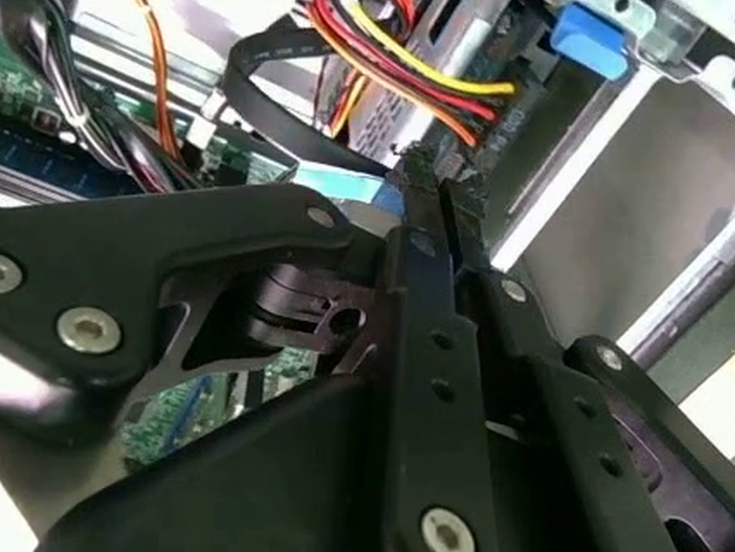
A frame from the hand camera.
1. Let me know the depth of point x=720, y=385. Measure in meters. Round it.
0.43 m.
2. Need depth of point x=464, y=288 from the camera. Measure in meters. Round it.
0.13 m.
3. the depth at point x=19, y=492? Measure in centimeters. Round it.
6 cm.
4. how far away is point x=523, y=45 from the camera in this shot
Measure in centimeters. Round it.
15 cm.
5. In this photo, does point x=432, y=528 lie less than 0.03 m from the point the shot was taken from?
No.
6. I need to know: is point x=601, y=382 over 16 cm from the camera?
No.
